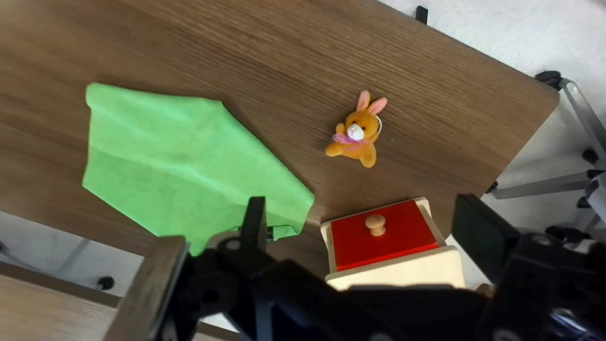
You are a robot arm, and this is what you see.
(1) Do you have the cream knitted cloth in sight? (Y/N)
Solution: N.
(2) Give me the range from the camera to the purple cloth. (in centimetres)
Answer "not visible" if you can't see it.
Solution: not visible
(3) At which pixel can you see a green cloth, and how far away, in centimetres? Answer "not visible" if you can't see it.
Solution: (180, 166), 46 cm
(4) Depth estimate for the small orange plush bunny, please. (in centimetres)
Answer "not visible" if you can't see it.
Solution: 39
